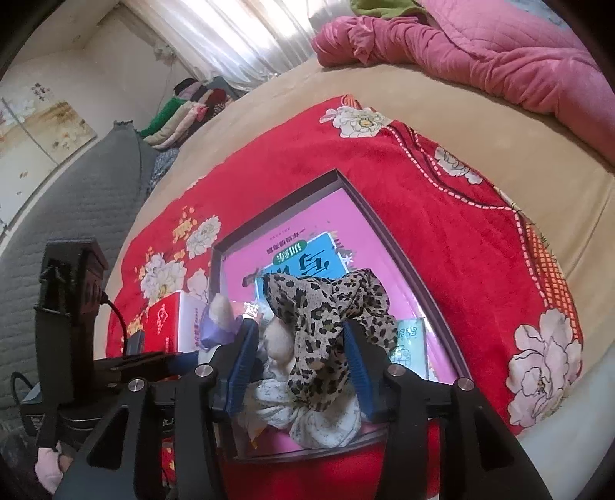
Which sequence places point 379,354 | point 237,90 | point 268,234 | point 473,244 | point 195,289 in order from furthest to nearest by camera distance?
point 237,90 > point 195,289 > point 268,234 > point 473,244 > point 379,354

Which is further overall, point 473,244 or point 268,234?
point 268,234

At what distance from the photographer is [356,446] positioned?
13.2cm

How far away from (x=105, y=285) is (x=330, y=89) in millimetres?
1166

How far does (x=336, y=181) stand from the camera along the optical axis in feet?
1.047

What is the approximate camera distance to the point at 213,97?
1.773 m

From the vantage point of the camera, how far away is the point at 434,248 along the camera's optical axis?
204 millimetres

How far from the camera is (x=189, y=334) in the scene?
23.3cm

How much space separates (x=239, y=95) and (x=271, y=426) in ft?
9.161

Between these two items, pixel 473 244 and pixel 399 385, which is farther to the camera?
pixel 473 244

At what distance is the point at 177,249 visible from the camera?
51.4 cm

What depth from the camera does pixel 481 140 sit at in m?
0.243

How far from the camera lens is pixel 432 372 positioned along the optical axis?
0.513 feet

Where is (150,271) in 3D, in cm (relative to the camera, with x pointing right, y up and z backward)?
(-42.1, -2.3, -55.8)

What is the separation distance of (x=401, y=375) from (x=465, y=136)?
1.224 feet

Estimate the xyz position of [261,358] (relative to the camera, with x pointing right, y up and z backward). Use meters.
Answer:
(-0.030, -0.068, -0.159)

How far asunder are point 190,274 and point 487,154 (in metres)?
0.536

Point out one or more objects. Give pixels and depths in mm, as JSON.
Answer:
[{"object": "teal packet", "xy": [409, 342], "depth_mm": 155}, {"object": "leopard-print scrunchie", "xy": [322, 307], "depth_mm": 134}, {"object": "white floral scrunchie", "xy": [319, 423], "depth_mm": 152}]
